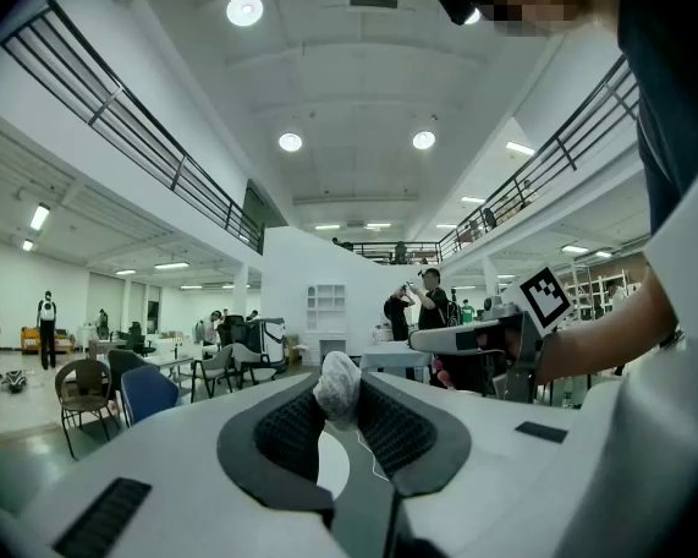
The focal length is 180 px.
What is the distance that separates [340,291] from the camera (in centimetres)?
503.3

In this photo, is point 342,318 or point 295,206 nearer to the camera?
point 342,318

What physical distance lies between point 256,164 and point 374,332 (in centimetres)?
581.2

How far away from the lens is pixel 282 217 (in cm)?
722.3

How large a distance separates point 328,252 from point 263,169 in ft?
11.239

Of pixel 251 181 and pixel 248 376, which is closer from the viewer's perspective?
pixel 248 376

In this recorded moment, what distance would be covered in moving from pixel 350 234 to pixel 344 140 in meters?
5.491

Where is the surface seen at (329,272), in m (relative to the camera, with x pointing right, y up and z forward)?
(-0.551, 0.193, 5.180)

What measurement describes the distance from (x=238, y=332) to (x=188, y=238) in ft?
6.195

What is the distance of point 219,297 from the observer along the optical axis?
21.141ft

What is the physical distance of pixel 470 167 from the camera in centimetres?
461.1

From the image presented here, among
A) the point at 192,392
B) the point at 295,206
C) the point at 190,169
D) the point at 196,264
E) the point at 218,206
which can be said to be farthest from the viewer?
the point at 295,206

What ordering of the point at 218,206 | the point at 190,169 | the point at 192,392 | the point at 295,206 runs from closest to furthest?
1. the point at 192,392
2. the point at 190,169
3. the point at 218,206
4. the point at 295,206

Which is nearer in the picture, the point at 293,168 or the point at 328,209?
the point at 293,168

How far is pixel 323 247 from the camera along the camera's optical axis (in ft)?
17.565

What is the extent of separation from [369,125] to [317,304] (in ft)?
17.313

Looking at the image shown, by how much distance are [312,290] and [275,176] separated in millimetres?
4464

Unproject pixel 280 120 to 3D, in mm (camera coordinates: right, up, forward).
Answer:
(-1806, 4342, 3955)

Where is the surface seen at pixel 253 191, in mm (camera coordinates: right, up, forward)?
(-3777, 3535, 6489)

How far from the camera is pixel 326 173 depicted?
6.378 meters

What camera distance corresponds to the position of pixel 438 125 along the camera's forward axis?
408.2cm

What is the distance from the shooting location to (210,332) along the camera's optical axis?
361.1 cm

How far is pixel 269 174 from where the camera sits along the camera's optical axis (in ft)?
17.976
